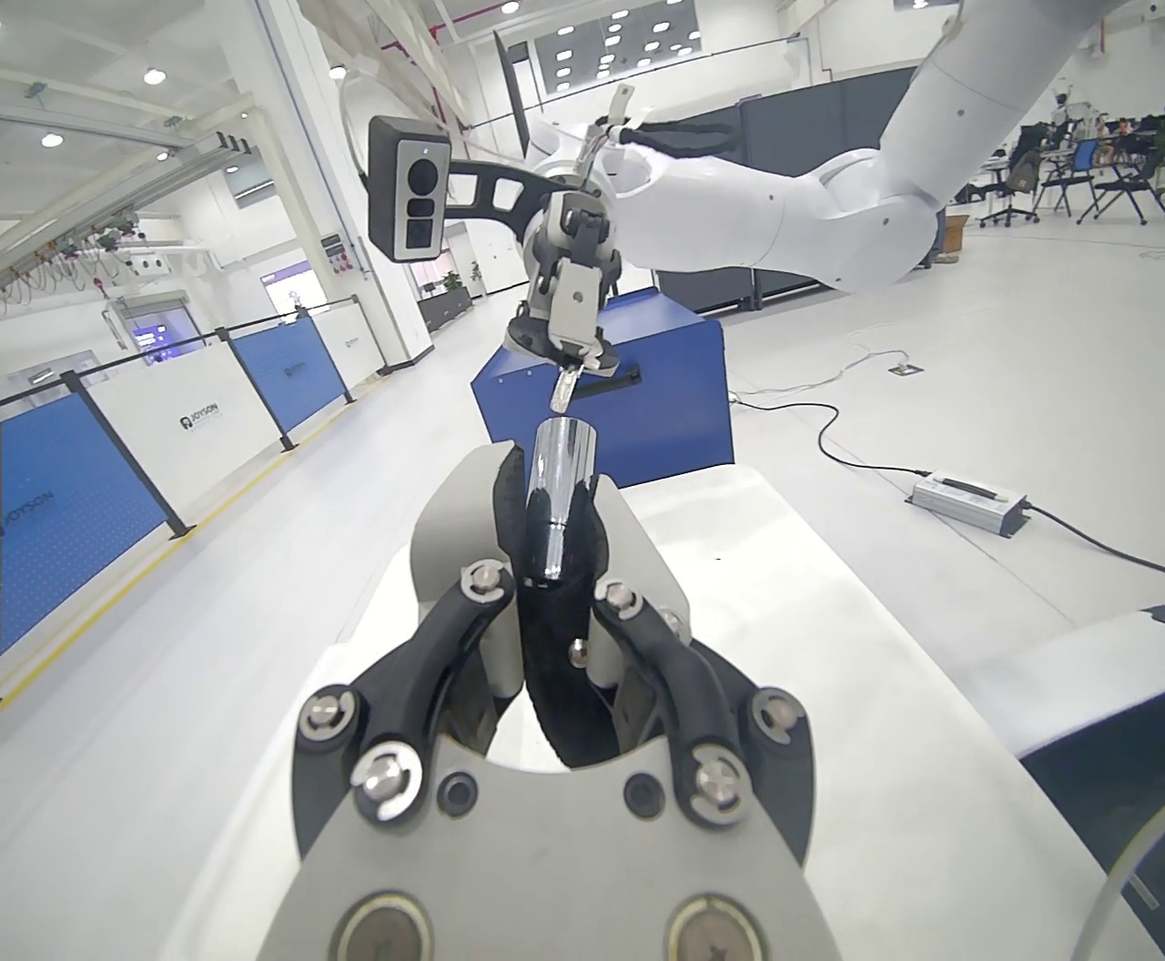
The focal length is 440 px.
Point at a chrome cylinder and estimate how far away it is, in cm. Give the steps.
Pixel: (564, 445)
Edges: (528, 496), (584, 502)
Size in pixels = √((584 - 528)² + (502 - 496)²) = 56 px
Actual size ≈ 1.6 cm
Distance from the camera = focal length × actual size / size in pixels = 440 × 1.6 / 56 = 12.6 cm
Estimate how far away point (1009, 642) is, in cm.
89.3
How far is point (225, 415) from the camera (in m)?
3.59
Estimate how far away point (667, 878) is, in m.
0.05
